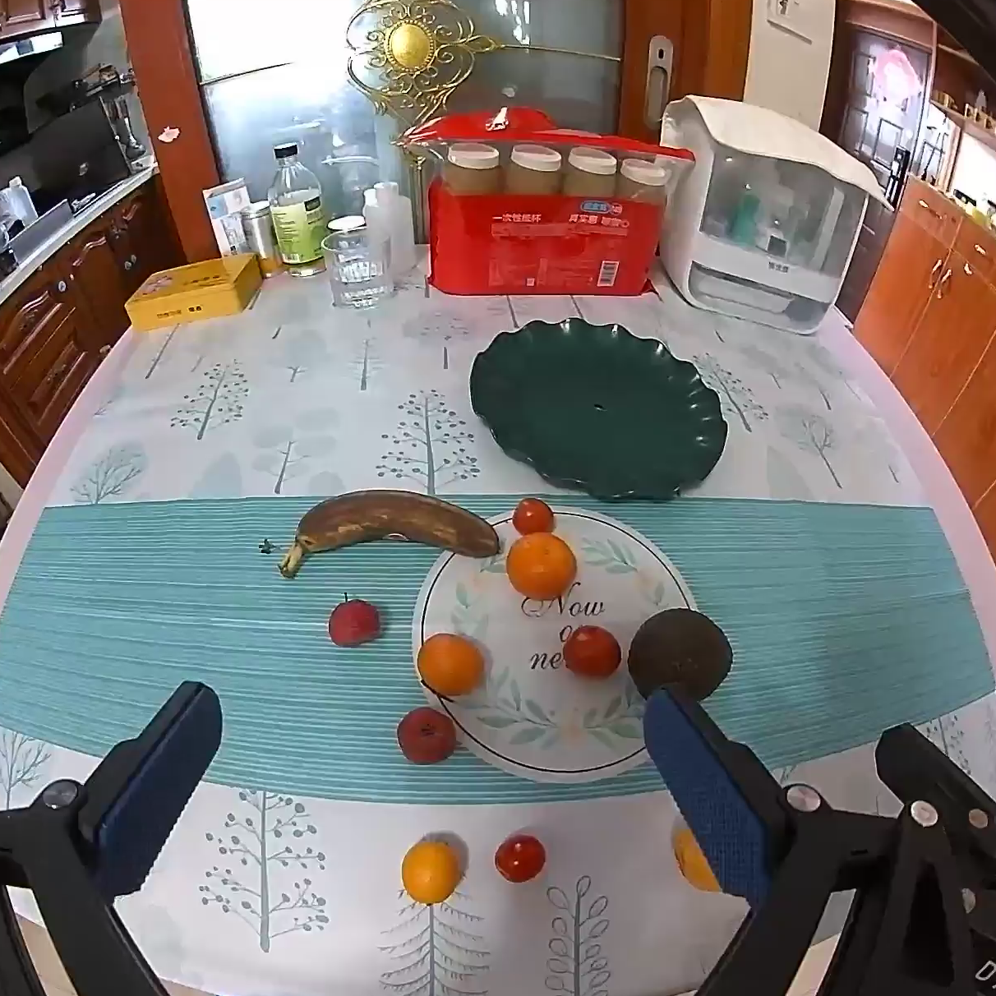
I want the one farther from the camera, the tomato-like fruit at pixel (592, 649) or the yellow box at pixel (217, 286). yellow box
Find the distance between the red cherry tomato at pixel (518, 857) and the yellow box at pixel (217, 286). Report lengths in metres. 0.678
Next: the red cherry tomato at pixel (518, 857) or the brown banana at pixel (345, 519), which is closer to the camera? red cherry tomato
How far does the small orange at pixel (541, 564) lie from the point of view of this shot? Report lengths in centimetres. 32.1
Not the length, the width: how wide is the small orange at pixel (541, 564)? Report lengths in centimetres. 4.7
